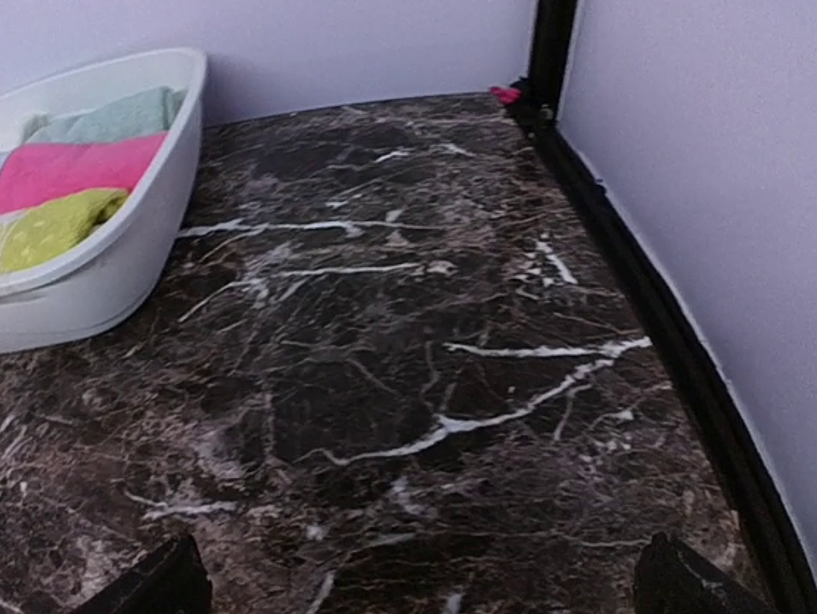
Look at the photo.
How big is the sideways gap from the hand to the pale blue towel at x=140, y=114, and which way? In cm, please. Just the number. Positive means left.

21.7

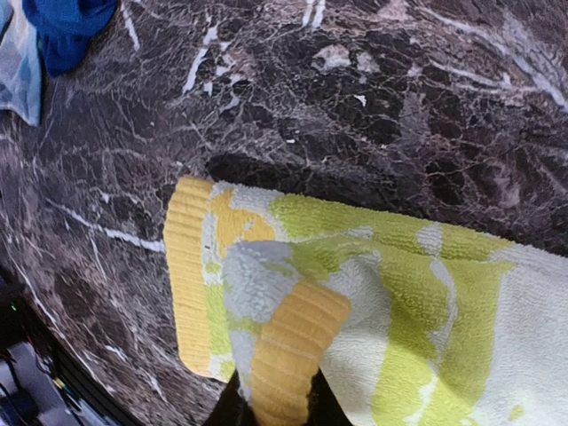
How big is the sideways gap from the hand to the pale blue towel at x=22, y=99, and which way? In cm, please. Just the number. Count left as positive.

25.0

